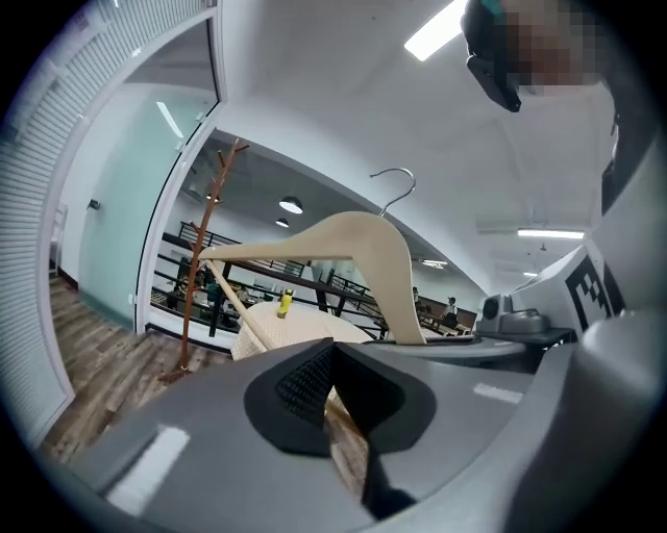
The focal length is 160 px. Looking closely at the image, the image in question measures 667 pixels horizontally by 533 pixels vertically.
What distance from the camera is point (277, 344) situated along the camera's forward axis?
756mm

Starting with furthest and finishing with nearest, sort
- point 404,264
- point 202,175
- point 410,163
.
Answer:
point 202,175, point 410,163, point 404,264

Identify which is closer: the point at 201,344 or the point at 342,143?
the point at 201,344

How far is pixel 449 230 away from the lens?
9.442 ft

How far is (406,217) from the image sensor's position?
225.6cm

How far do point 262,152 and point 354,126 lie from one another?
1343 millimetres

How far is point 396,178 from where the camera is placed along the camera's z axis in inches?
84.97

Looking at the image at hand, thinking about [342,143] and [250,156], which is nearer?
[342,143]

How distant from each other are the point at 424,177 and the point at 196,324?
4.08 m

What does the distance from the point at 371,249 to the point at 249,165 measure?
5855mm

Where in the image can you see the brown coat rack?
[190, 292]

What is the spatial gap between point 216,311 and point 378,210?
2369mm

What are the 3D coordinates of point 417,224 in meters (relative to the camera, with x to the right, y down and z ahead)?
(1.396, -0.636, 2.368)

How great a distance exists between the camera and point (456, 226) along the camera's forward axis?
301.0cm

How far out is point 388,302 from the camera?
0.13 metres

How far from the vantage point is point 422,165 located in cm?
225.4

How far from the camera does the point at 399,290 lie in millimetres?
127

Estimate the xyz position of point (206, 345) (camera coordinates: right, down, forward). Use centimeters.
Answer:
(-135.1, 88.8, 129.8)

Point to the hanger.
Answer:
(355, 235)
